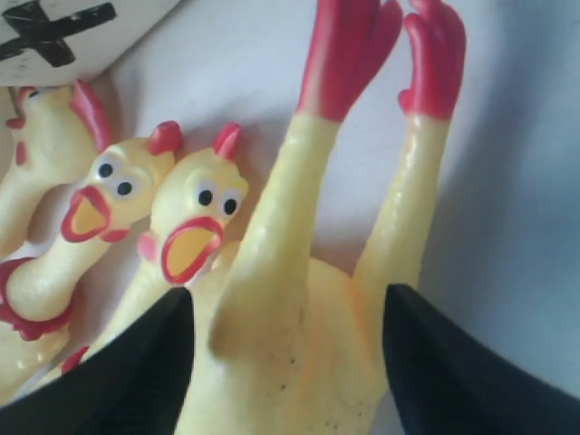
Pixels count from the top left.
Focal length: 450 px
The depth of the head-and-neck rubber chicken at pixel x=115, y=195 is 20.3 cm.
The head-and-neck rubber chicken at pixel x=115, y=195 is positioned to the gripper's left.
